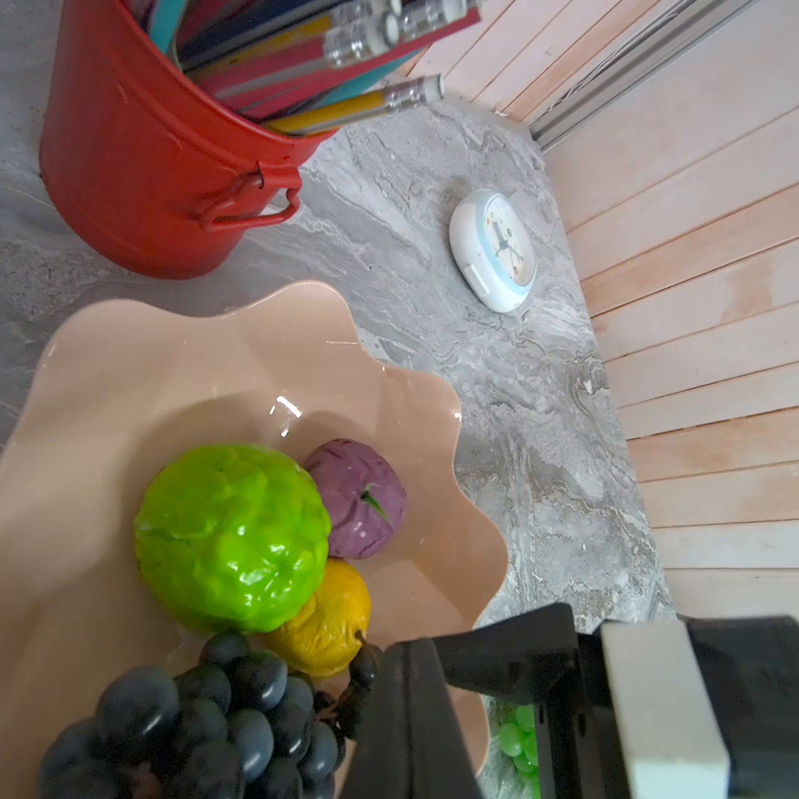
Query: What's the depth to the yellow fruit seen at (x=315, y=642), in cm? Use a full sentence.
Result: The yellow fruit seen at (x=315, y=642) appears at a camera distance of 19.3cm.
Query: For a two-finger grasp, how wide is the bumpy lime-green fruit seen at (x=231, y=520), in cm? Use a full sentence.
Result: The bumpy lime-green fruit seen at (x=231, y=520) has a width of 7.1cm.
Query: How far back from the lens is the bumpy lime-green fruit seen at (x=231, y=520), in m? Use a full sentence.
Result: In camera coordinates, the bumpy lime-green fruit seen at (x=231, y=520) has a depth of 0.161m.
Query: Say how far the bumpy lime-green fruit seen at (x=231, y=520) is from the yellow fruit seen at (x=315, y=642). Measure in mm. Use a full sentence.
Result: The real-world distance between the bumpy lime-green fruit seen at (x=231, y=520) and the yellow fruit seen at (x=315, y=642) is approximately 69mm.
